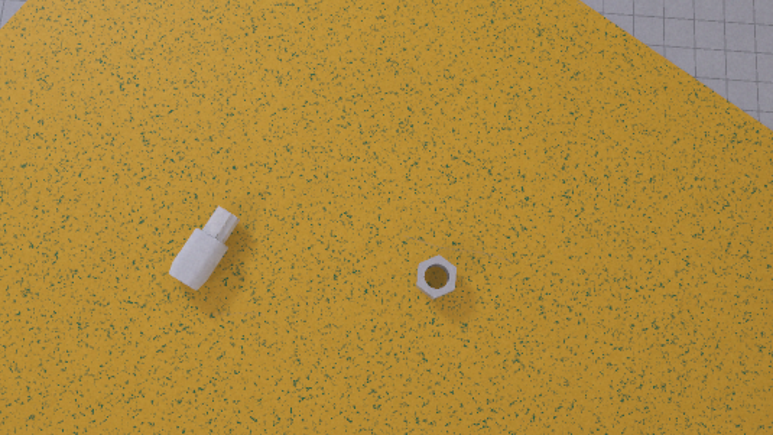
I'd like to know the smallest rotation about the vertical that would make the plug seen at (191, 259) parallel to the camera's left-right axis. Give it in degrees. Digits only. 59
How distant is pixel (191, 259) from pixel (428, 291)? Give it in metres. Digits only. 0.12
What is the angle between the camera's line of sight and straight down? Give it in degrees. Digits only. 11
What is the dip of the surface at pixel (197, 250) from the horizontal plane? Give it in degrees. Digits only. 2
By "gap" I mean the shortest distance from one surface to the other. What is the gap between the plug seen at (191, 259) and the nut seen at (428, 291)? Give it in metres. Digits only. 0.10
